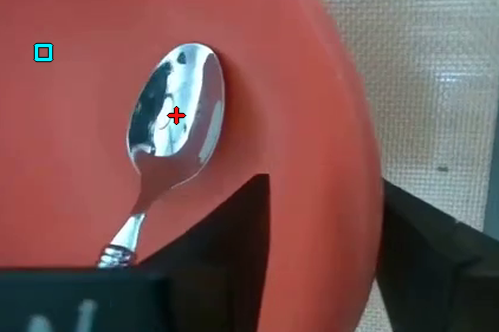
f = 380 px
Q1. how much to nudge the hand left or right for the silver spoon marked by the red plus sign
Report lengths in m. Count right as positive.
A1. -0.046

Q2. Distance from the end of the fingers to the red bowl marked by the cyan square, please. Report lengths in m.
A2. 0.113

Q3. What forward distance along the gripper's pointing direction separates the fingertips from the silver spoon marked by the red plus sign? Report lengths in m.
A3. 0.024

